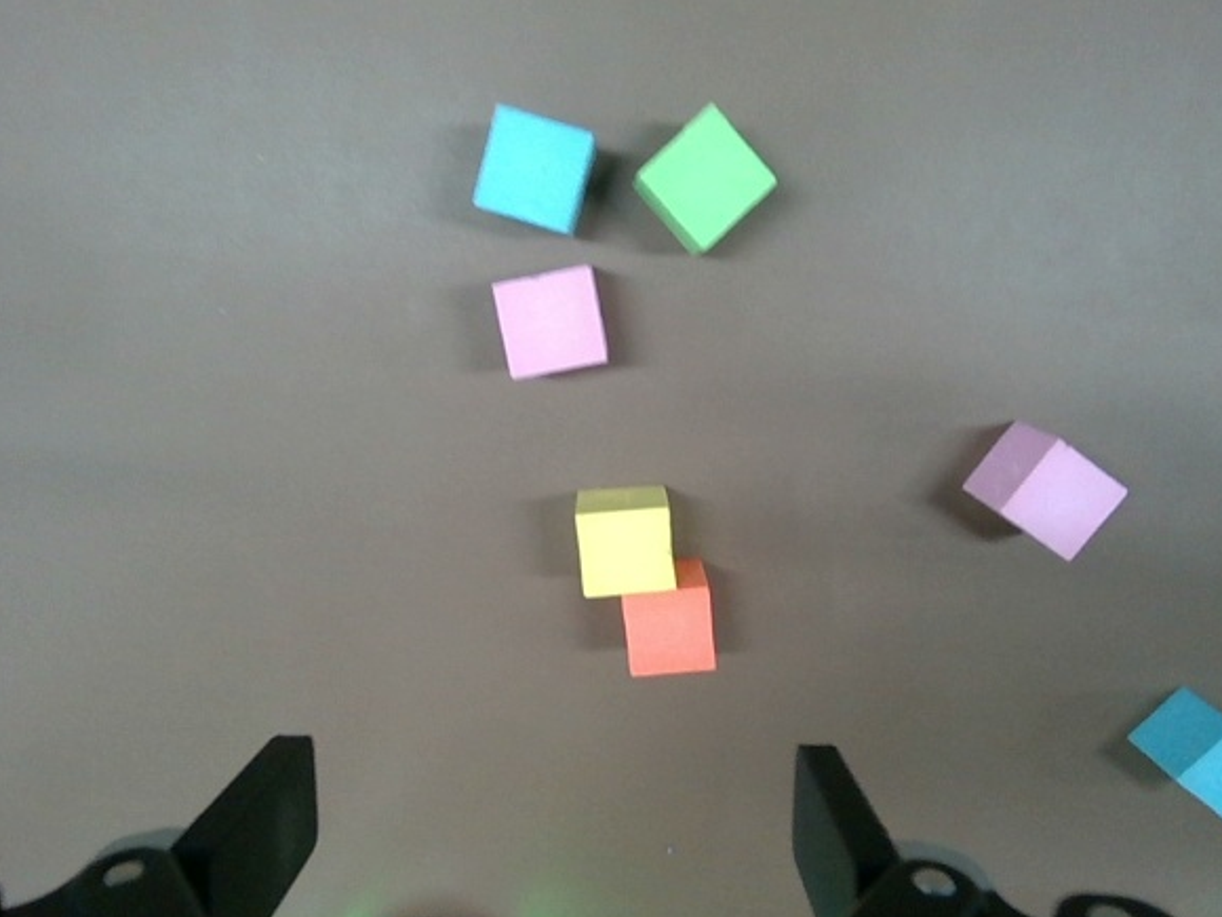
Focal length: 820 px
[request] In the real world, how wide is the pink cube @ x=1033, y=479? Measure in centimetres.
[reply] about 8.3 cm
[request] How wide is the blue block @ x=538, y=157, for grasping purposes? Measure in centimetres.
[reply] about 6.1 cm
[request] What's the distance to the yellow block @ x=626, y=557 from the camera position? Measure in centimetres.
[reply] about 54.8 cm
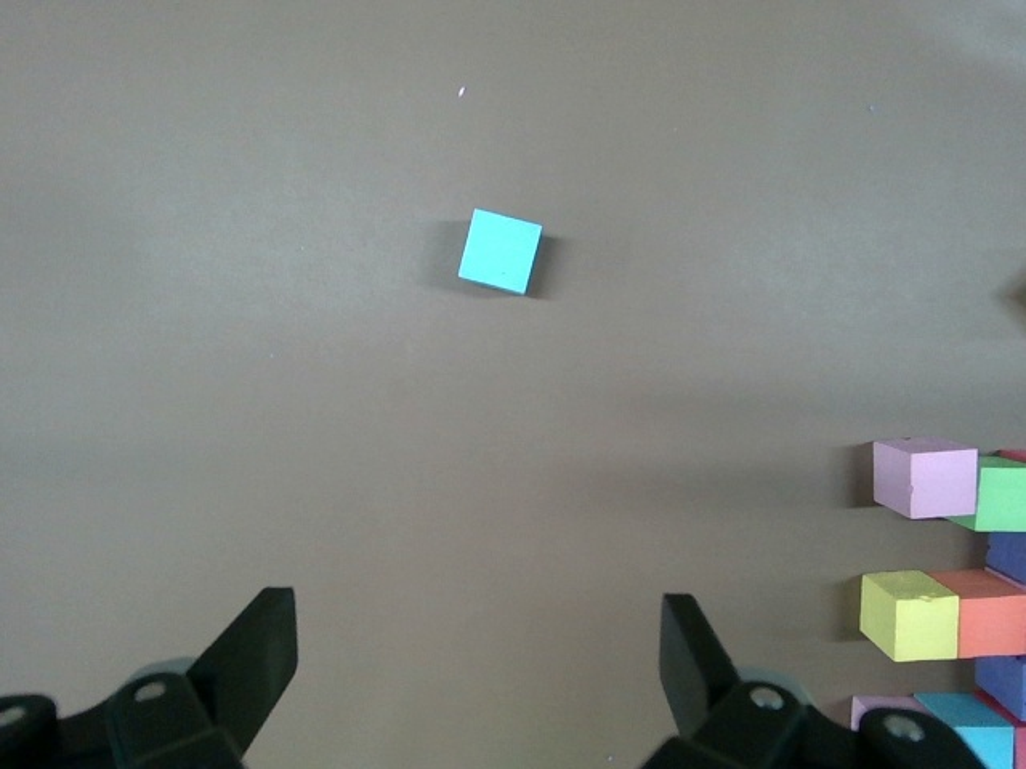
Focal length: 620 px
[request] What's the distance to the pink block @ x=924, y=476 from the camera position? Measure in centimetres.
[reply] about 55.2 cm
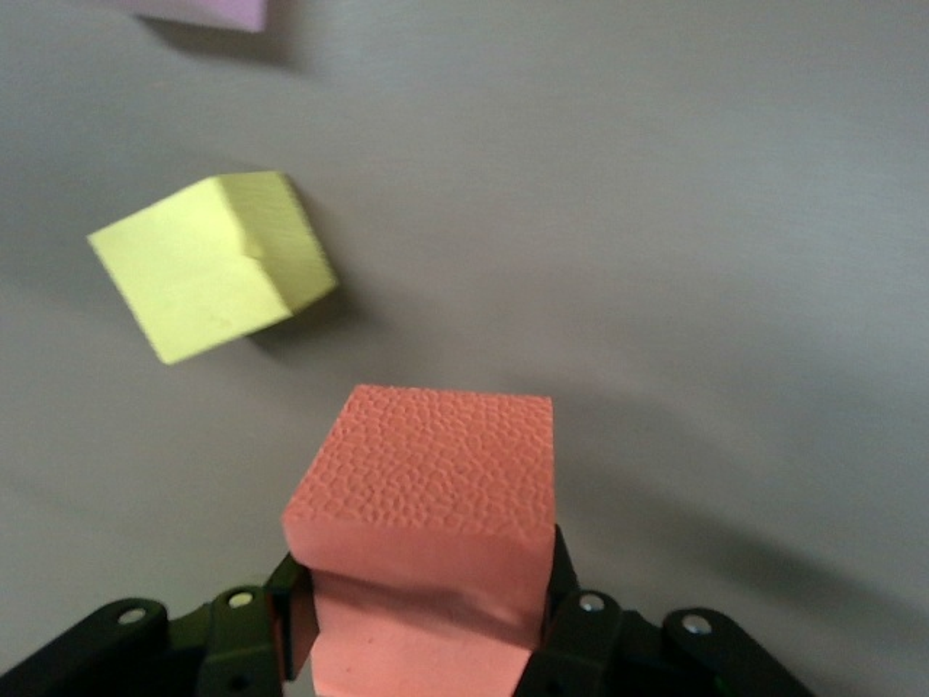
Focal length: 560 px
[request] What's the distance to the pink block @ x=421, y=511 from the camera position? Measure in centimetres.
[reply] about 12.0 cm
